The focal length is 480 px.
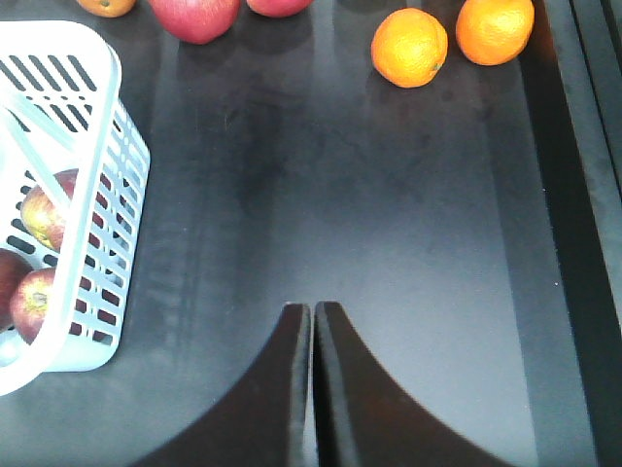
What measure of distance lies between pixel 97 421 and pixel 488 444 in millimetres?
314

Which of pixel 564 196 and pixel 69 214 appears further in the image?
pixel 564 196

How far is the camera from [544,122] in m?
0.459

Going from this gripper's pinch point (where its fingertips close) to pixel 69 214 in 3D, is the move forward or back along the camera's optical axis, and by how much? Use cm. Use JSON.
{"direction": "forward", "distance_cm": 19.9}

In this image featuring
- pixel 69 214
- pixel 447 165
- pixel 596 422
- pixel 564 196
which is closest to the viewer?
pixel 69 214

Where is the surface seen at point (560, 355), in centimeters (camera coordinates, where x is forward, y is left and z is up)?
(40.6, -20.6, -11.3)

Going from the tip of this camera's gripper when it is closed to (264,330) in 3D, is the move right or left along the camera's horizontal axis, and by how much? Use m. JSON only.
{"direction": "left", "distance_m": 0.040}

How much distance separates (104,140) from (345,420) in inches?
12.86

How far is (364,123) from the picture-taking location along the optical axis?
496mm

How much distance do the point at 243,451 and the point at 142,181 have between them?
1.411ft

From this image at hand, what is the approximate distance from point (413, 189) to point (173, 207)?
0.761 feet

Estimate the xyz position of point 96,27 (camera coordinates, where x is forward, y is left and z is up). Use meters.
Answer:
(0.557, 0.242, 0.217)

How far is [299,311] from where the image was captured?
4.46 inches

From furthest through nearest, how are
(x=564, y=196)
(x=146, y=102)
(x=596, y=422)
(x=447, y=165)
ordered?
(x=146, y=102) > (x=447, y=165) > (x=564, y=196) > (x=596, y=422)

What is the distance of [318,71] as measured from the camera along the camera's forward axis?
0.522 meters

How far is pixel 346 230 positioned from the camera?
456mm

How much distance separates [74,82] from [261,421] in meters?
0.436

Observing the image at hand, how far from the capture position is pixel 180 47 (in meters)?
0.543

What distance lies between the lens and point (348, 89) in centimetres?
51.2

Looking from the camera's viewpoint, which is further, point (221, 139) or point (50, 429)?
point (221, 139)

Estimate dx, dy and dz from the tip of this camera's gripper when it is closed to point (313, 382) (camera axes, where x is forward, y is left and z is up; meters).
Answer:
(-0.006, -0.001, -0.008)

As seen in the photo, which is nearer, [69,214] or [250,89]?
[69,214]

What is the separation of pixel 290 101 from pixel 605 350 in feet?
1.178

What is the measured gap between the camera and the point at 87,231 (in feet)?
1.083

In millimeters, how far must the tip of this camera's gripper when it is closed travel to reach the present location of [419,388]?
315

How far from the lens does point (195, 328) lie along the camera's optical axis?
42.8 cm

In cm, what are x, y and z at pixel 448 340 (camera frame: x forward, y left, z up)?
(41.5, -11.7, -10.3)
